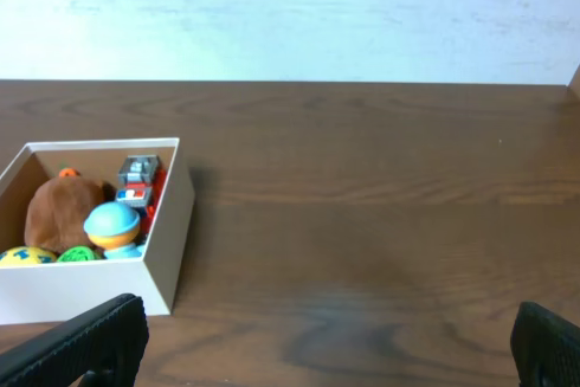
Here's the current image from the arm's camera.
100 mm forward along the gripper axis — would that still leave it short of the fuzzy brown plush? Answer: Yes
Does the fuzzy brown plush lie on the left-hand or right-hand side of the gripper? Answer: left
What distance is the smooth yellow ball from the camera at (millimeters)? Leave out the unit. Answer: 382
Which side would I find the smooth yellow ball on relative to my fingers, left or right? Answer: left
